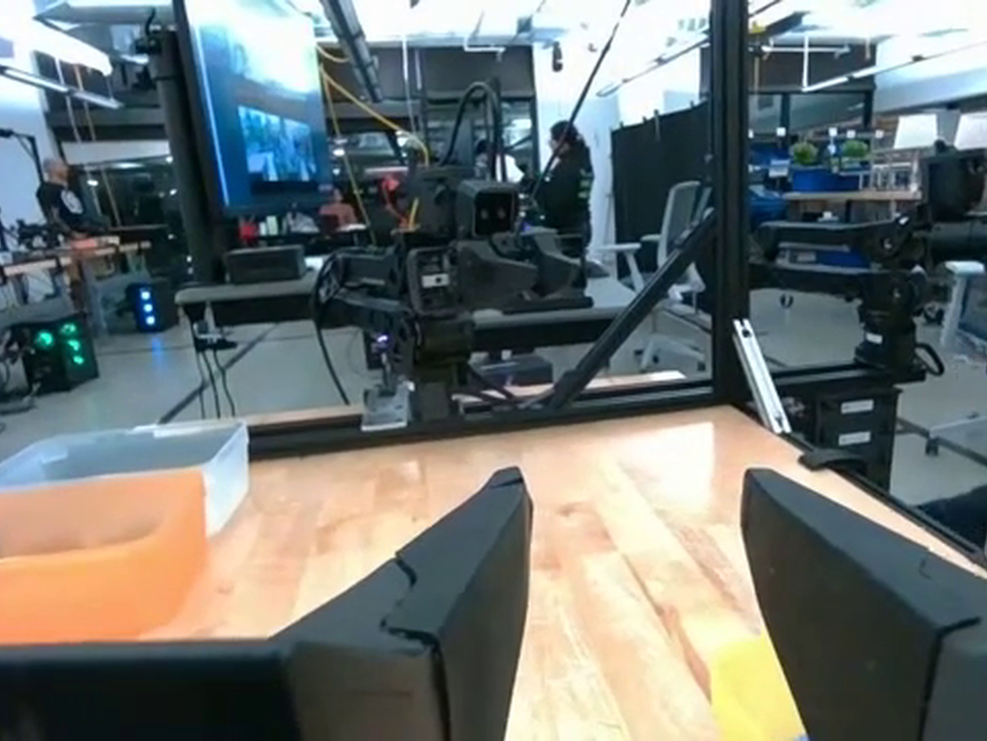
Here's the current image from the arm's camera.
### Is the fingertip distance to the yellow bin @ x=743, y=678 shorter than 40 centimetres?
yes

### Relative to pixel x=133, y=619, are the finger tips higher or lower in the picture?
higher

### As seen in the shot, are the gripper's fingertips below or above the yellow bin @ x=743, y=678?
above

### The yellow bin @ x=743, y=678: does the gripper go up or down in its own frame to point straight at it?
down

